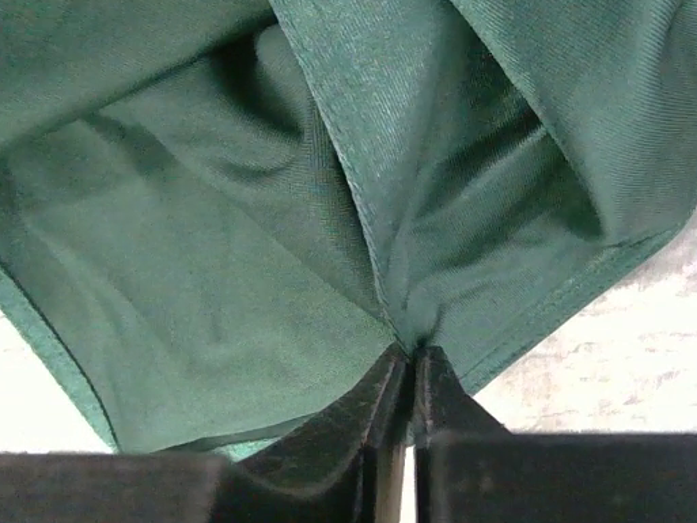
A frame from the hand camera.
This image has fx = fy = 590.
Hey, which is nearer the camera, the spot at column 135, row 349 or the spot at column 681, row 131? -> The spot at column 681, row 131.
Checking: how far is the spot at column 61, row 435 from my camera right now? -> Roughly 0.232 m.
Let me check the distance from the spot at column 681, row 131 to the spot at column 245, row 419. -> Roughly 0.165 m.
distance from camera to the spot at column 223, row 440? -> Roughly 0.218 m.
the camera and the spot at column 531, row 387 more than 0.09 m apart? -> Yes.
